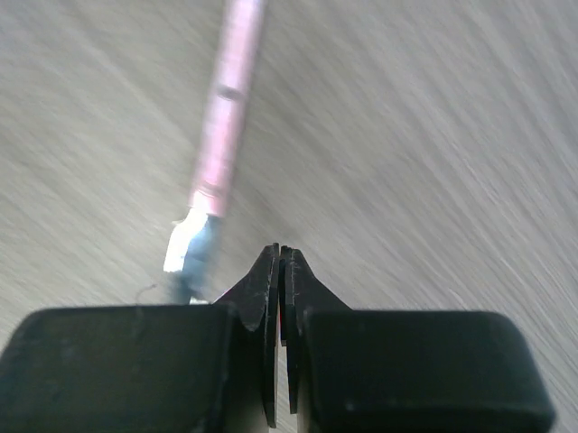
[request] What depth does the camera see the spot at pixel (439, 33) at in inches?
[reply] 6.9
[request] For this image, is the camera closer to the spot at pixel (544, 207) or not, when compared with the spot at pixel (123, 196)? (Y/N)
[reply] N.
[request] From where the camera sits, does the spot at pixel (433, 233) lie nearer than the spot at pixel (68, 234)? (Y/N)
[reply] N.
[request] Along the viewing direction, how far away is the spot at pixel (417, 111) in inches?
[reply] 7.2
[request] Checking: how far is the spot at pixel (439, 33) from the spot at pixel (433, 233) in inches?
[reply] 4.1
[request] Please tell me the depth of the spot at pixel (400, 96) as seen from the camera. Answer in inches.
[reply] 7.1
